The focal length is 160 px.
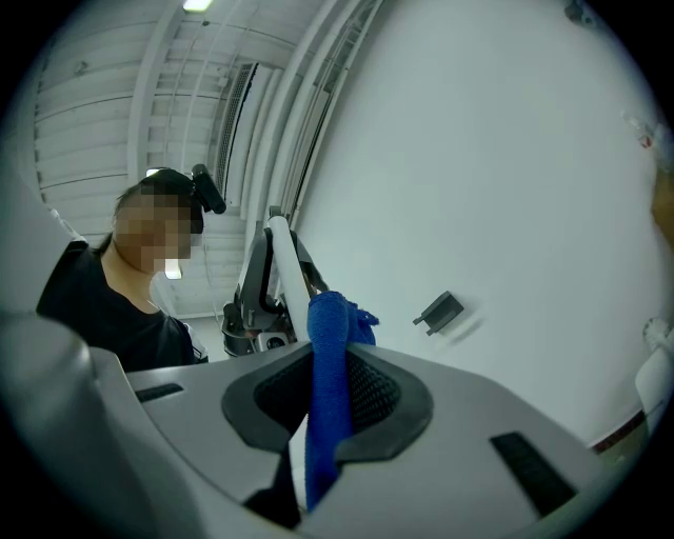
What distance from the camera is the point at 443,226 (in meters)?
0.571

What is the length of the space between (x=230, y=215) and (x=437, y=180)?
6.556ft

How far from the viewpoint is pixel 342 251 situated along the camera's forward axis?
3.712ft

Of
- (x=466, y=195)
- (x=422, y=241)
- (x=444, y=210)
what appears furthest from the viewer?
(x=422, y=241)

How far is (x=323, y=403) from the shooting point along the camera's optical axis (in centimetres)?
8.0

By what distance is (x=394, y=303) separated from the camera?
2.589ft

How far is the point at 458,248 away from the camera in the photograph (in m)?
0.526

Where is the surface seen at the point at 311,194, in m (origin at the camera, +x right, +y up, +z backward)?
(-0.217, 0.707, -1.487)

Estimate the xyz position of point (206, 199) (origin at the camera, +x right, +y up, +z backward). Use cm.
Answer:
(-25.3, 13.2, -25.5)

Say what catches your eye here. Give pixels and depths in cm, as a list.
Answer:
- blue cloth (329, 400): 8.1 cm

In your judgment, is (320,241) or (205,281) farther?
(205,281)

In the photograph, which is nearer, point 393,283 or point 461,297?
point 461,297

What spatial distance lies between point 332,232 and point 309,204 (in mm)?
518

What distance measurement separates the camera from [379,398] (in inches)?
2.57

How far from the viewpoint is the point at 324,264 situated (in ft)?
4.388

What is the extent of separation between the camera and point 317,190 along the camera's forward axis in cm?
138.7

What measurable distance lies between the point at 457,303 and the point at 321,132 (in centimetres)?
154.3

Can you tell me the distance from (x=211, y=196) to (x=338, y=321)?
341 mm
